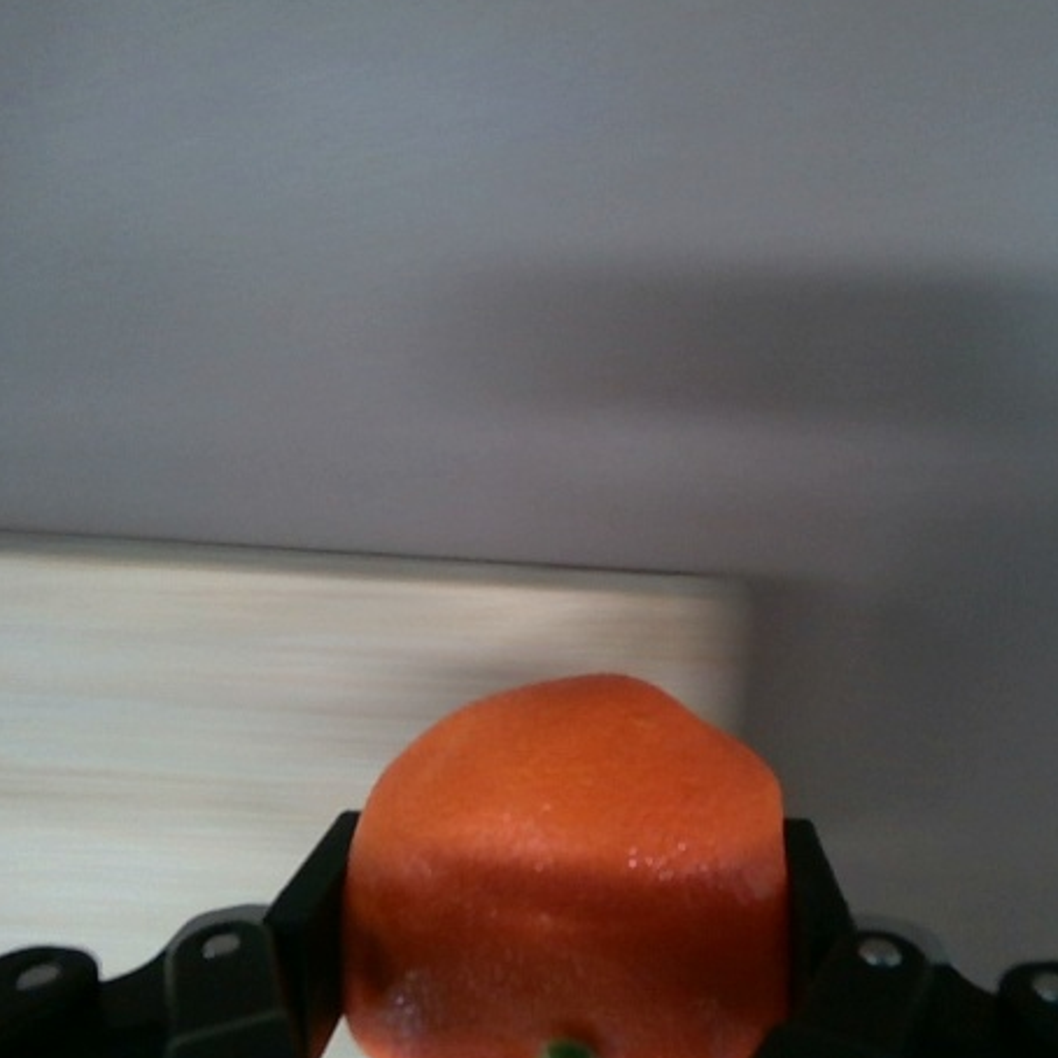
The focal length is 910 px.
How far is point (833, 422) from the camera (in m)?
0.218
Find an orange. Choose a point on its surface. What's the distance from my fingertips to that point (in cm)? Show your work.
Where the fingertips would meet: at (575, 885), depth ≈ 16.4 cm
Orange: at (569, 912), depth ≈ 11.9 cm
Ahead = object depth − fingertip depth = 11.9 − 16.4 = -4.5 cm
Right of the fingertips ≈ 0.2 cm
Down from the fingertips ≈ -1.4 cm
Total distance = √(ahead² + right² + down²) = √((-4.5)² + 0.2² + (-1.4)²) = 4.7 cm
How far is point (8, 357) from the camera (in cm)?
20.9
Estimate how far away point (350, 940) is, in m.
0.129
